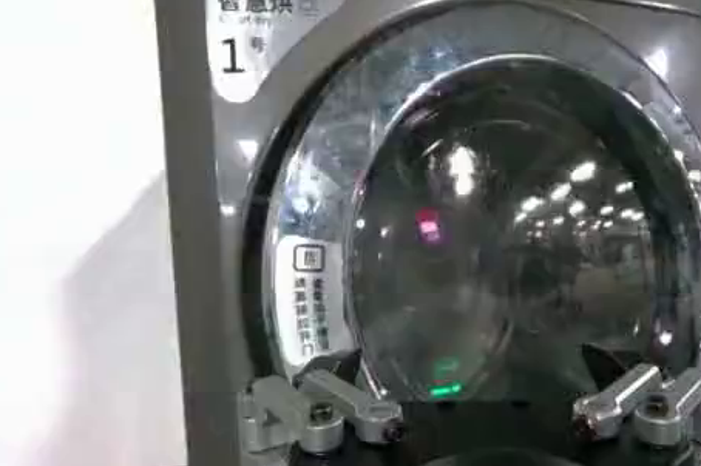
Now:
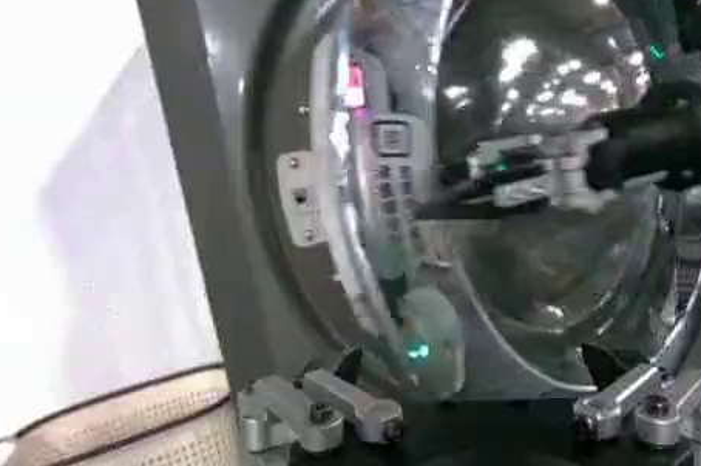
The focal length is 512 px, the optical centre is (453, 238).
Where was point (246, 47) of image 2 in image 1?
[255, 152]
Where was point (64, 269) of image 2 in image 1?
[76, 351]
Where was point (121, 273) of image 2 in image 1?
[129, 360]
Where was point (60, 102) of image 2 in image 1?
[106, 196]
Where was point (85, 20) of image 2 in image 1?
[142, 127]
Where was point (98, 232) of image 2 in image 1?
[115, 317]
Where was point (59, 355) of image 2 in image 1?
[52, 440]
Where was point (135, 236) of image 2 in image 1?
[149, 324]
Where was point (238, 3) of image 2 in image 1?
[250, 116]
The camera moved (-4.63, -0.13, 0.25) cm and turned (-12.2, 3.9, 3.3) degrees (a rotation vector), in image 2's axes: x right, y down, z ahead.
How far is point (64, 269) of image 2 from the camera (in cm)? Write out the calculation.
Match in image 1: (76, 351)
Lens distortion: small
Without the rotation = (76, 351) rotated by (12.2, -3.9, -3.3) degrees = (36, 266)
Disparity in x = 36 − 64 = -28 px
Pixels from centre = 36 − 453 = -417 px
Depth = (focal length × move right − pixels from centre × move ahead) / disparity = (512 × (-4.63) − (-417) × 0.25) / (-28) = (-2370.56 − (-104.25)) / (-28) = -2266.31 / (-28) = 80.9 cm
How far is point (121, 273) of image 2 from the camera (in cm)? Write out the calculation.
Match in image 1: (129, 360)
Lens distortion: small
Without the rotation = (129, 360) rotated by (12.2, -3.9, -3.3) degrees = (94, 271)
Disparity in x = 94 − 121 = -27 px
Pixels from centre = 94 − 453 = -359 px
Depth = (focal length × move right − pixels from centre × move ahead) / disparity = (512 × (-4.63) − (-359) × 0.25) / (-27) = (-2370.56 − (-89.75)) / (-27) = -2280.81 / (-27) = 84.5 cm
